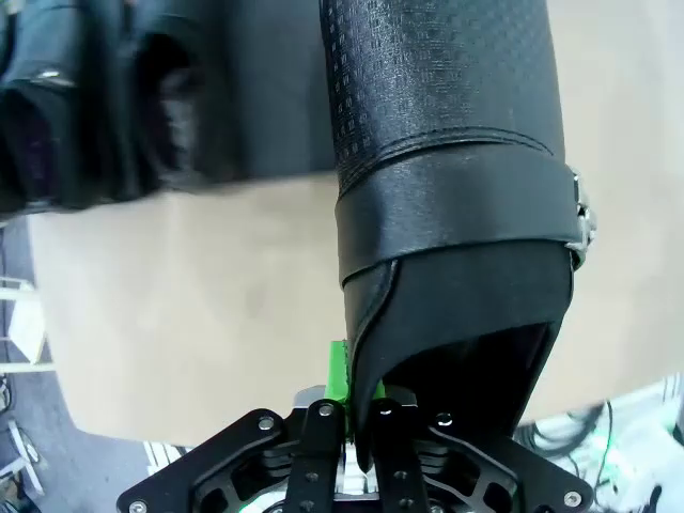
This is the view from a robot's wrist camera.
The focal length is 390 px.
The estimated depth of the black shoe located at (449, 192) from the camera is 8.2 centimeters.
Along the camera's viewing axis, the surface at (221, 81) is 29.3 centimeters out.
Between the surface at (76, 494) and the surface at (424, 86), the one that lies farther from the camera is the surface at (76, 494).
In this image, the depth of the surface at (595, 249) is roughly 38.2 centimeters.
